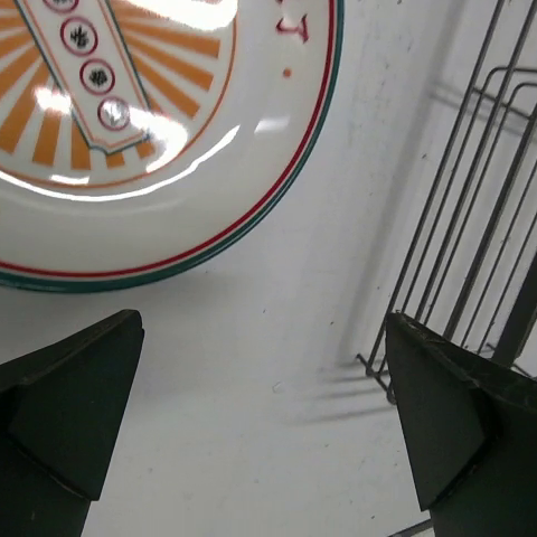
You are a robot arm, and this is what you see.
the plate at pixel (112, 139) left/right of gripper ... Left.
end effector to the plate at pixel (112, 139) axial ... 7.3 centimeters.
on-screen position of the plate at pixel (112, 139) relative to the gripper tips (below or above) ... Above.
